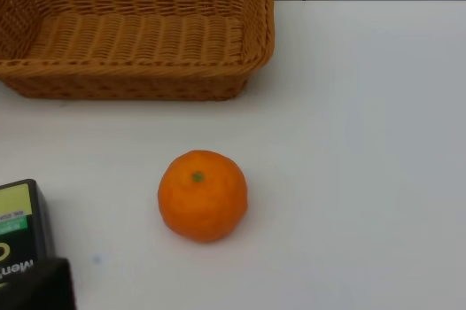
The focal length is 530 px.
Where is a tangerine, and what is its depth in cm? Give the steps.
Position in the image: (202, 196)
Opposite edges: (183, 237), (223, 156)
Size in the image = sqrt((223 - 183)**2 + (237 - 156)**2) = 90 px
Physical size ~ 7.1 cm
Distance from the camera = focal length * physical size / size in the image = 530 * 7.1 / 90 = 41.8 cm
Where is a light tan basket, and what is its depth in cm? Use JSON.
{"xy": [126, 78], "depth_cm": 50.9}
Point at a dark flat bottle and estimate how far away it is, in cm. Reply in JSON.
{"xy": [5, 233], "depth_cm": 40.4}
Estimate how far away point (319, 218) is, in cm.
45.5
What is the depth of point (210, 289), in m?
0.410
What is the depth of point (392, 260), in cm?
42.7
